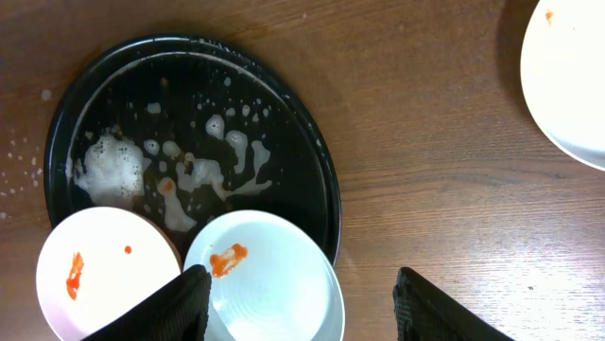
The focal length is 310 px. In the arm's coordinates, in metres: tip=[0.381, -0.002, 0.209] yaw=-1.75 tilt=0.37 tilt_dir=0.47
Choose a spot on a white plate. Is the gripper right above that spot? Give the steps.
White plate: pixel (125, 276)
Going straight down, the gripper lands at: (350, 175)
Error right in the picture ≈ -0.275 m
Error up in the picture ≈ -0.137 m
Picture right, in the arm's axes = (cos(yaw), sin(yaw)) = (cos(-1.75), sin(-1.75)) = (-0.178, -0.984)
Picture up, in the arm's axes = (-sin(yaw), cos(yaw)) = (0.984, -0.178)
Move = error right * picture right + error up * picture up = -0.275 * (-0.178, -0.984) + (-0.137) * (0.984, -0.178) = (-0.086, 0.295) m
Goal = tip + move = (0.381, -0.002) + (-0.086, 0.295) = (0.295, 0.293) m
Distance to move = sqrt((-0.086)^2 + 0.295^2) = 0.307 m
Lined up (within 0.02 m)? 0.307 >= 0.02, so no
